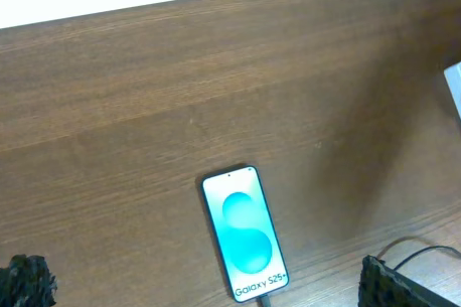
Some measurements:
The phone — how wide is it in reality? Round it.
7 centimetres.
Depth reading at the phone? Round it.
42 centimetres.
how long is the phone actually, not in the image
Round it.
16 centimetres.
